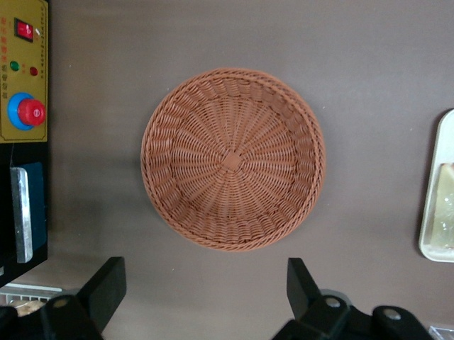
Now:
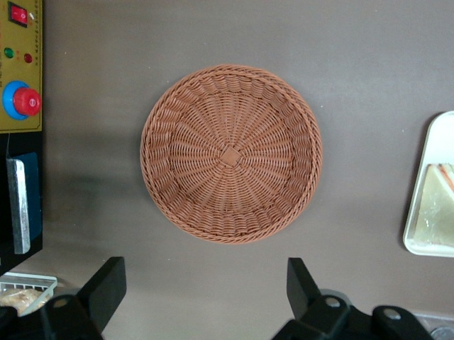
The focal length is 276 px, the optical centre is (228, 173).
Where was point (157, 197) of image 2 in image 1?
[159, 205]
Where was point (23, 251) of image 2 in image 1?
[25, 260]
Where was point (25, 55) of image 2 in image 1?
[31, 68]
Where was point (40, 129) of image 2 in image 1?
[45, 139]
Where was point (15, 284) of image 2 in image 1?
[22, 296]
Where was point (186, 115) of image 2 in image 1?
[187, 121]
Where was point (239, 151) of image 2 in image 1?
[240, 155]
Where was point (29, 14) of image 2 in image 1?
[35, 30]
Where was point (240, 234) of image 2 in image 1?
[244, 241]
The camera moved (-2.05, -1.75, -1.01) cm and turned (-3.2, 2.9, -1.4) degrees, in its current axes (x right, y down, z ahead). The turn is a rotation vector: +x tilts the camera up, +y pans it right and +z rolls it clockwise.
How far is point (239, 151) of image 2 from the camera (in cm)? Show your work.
In image 1: (240, 155)
Lens distortion: small
Without the rotation = (240, 155) rotated by (3.2, -2.9, 1.4) degrees = (227, 140)
Parallax in x = 227 - 239 = -12 px
Pixels from centre = 227 - 228 = -1 px
Depth = (focal length * move right - pixels from centre * move ahead) / parallax = (276 * (-2.05) - (-1) * (-1.01)) / (-12) = (-565.8 - 1.01) / (-12) = -566.81 / (-12) = 47.2 cm
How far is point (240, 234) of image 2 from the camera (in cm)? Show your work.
In image 1: (244, 241)
Lens distortion: small
Without the rotation = (244, 241) rotated by (3.2, -2.9, 1.4) degrees = (228, 225)
Parallax in x = 228 - 240 = -12 px
Pixels from centre = 228 - 228 = 0 px
Depth = (focal length * move right - pixels from centre * move ahead) / parallax = (276 * (-2.05) - 0 * (-1.01)) / (-12) = (-565.8 - 0) / (-12) = -565.8 / (-12) = 47.1 cm
